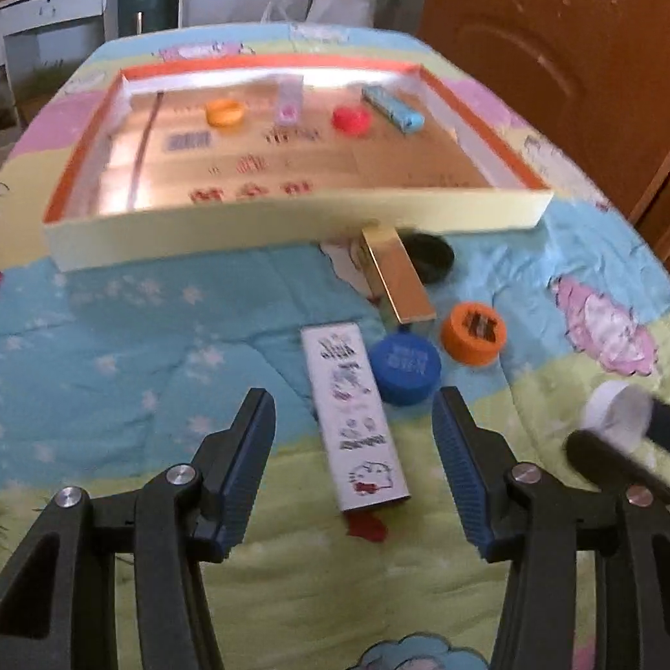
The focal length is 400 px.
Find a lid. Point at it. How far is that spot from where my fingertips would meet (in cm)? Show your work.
Where the fingertips would meet: at (356, 398), depth ≈ 13.1 cm
Lid: at (405, 363), depth ≈ 15.6 cm
Forward = object depth - fingertip depth = 15.6 - 13.1 = 2.5 cm
Right of the fingertips ≈ 2.0 cm
Down from the fingertips ≈ -0.8 cm
Total distance = sqrt(forward^2 + right^2 + down^2) = sqrt(2.5^2 + 2.0^2 + (-0.8)^2) = 3.3 cm
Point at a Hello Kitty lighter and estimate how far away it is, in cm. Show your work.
Position in the image: (347, 403)
Edge pixels: (319, 422), (382, 406)
Span in the image = sqrt((382 - 319)^2 + (422 - 406)^2) = 65 px
Physical span ≈ 2.4 cm
Depth = focal length * physical span / span in the image = 400 * 2.4 / 65 = 14.8 cm
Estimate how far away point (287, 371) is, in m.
0.160
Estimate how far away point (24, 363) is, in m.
0.131
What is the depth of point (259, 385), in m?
0.154
